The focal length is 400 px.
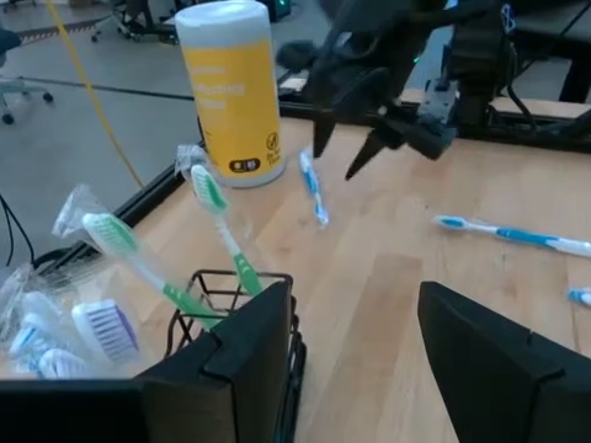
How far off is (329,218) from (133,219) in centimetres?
24.4

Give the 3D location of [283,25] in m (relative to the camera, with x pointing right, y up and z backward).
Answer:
(-0.119, 2.109, -4.296)

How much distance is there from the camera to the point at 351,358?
33.5cm

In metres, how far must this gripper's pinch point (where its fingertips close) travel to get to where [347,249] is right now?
0.334

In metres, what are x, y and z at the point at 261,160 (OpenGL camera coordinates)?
(-0.044, 0.080, -0.529)

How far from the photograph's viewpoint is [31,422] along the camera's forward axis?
0.038m

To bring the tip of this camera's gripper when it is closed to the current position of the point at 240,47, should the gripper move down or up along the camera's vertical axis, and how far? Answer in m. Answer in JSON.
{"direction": "up", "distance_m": 0.210}

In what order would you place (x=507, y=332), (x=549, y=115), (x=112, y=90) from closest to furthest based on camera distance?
(x=507, y=332) < (x=549, y=115) < (x=112, y=90)

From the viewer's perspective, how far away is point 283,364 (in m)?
0.096

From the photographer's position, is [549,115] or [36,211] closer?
[549,115]

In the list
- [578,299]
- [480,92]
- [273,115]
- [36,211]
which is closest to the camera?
[578,299]

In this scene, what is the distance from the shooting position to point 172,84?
3.371m

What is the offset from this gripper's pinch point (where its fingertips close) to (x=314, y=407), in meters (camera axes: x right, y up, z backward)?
(-0.001, -0.124, -0.197)

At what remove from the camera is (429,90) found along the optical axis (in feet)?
2.302

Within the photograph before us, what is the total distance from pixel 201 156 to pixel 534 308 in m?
0.323

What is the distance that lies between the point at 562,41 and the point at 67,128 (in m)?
2.984

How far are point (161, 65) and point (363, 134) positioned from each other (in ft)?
11.988

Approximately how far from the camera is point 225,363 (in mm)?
64

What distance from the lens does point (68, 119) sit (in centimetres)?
296.7

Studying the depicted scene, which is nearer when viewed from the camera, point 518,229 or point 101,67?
point 518,229

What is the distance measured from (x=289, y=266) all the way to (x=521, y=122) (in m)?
0.441

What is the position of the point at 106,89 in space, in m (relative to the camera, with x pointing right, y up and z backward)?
(-1.568, 1.102, -3.395)

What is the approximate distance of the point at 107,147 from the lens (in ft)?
8.475

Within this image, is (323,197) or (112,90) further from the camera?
(112,90)

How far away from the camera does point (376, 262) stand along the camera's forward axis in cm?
41.9

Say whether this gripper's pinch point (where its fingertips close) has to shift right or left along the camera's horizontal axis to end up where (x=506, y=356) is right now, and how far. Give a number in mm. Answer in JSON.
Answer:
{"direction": "right", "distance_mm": 19}

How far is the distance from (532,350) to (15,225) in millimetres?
2388
